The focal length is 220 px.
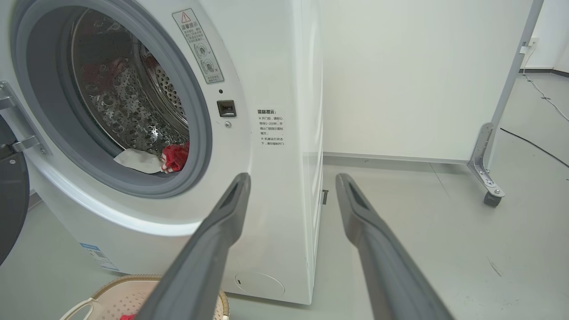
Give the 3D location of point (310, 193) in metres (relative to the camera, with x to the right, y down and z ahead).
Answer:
(0.042, 0.030, 0.347)

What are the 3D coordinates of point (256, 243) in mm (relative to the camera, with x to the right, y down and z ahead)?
(-47, 120, 379)

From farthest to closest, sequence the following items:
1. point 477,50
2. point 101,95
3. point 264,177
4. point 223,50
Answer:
point 477,50 → point 101,95 → point 264,177 → point 223,50

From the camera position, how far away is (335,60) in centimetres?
69.2

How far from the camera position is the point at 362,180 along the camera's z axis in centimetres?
86.1

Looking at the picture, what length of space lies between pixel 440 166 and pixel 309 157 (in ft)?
2.778

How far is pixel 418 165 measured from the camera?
917 millimetres

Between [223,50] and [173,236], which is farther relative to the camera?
[173,236]

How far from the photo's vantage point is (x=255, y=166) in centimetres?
28.7

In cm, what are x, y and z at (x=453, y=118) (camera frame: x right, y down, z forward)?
(55.8, -18.2, 70.9)

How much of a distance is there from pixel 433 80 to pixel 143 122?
0.859m

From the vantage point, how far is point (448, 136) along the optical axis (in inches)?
29.36

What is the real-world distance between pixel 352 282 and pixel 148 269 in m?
0.491

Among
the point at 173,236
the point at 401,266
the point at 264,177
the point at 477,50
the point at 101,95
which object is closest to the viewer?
the point at 401,266

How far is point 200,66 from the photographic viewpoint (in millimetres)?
247

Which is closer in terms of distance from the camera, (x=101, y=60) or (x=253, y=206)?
(x=253, y=206)

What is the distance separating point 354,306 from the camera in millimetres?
486

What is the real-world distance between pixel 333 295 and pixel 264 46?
20.61 inches

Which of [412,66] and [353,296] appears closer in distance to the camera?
[353,296]

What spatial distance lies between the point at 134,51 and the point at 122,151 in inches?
12.78

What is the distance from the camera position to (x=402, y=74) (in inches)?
26.42

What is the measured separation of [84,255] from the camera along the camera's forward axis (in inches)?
25.98
